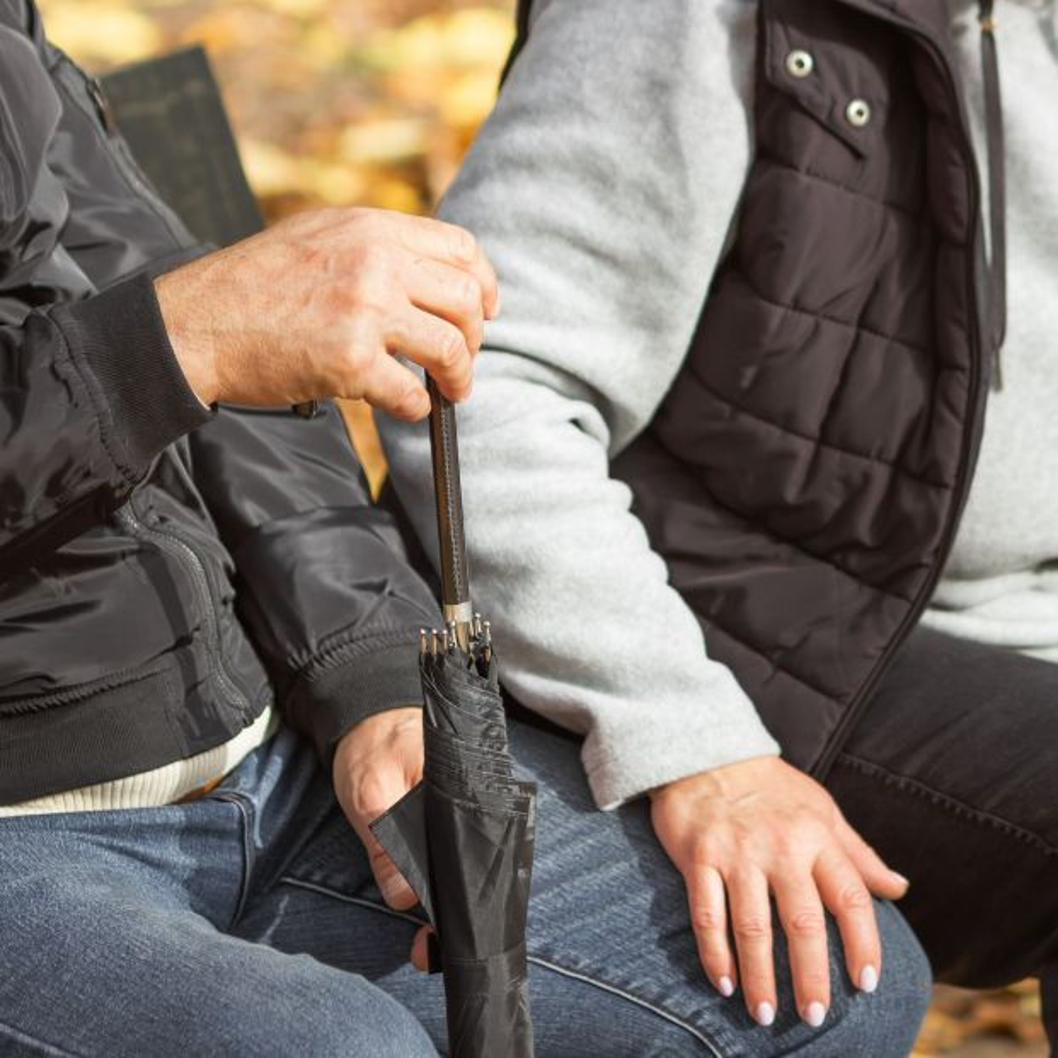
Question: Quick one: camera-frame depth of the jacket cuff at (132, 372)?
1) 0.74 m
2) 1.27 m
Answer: 2

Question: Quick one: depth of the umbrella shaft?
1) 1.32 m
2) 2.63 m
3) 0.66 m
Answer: 1

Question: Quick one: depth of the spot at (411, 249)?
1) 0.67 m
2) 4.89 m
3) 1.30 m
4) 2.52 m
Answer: 3

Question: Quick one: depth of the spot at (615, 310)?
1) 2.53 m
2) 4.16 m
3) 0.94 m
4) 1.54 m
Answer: 4

